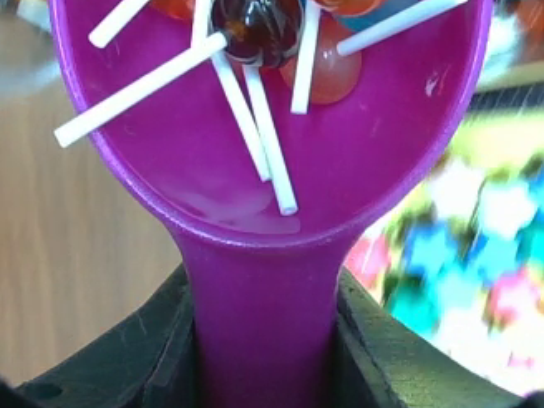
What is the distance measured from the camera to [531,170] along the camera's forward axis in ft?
0.87

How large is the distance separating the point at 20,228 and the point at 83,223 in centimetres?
2.9

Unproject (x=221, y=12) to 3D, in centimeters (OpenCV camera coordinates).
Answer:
(-0.7, -2.7, 9.1)

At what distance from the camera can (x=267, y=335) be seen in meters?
0.10

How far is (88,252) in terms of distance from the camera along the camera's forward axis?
295 millimetres

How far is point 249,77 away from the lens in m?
0.10

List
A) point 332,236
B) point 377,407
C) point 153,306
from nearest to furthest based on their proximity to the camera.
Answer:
point 377,407
point 332,236
point 153,306

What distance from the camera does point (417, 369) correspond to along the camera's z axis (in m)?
0.08

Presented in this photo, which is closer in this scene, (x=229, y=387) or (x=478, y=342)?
(x=229, y=387)

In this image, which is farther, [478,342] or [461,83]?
[478,342]

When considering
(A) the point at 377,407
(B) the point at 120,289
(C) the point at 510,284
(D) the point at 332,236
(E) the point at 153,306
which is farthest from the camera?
(B) the point at 120,289

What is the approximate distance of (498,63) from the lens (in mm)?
251

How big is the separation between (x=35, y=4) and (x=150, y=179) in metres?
0.17

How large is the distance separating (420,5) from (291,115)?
24 mm

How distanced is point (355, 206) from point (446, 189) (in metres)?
0.18

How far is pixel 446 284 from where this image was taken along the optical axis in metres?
0.28

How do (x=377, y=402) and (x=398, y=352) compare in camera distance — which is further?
(x=398, y=352)

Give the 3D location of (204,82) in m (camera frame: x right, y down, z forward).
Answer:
(-0.010, -0.018, 0.098)

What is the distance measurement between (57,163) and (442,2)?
223 millimetres

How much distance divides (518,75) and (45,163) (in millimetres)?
197

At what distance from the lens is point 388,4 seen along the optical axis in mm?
94

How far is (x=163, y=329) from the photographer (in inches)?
3.93

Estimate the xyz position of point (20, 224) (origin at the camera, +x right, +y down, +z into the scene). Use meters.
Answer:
(-0.112, 0.009, 0.290)
